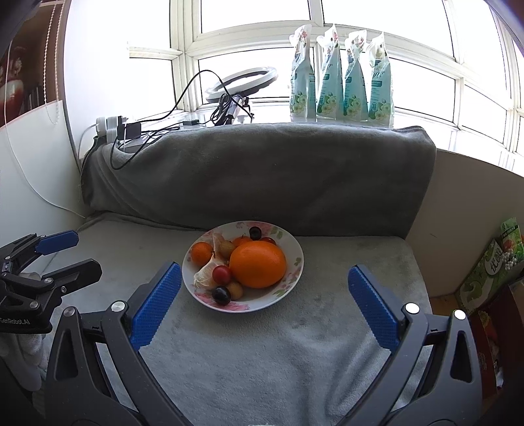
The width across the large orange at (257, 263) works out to 2.9 inches.
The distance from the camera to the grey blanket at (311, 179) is 11.8 inches.
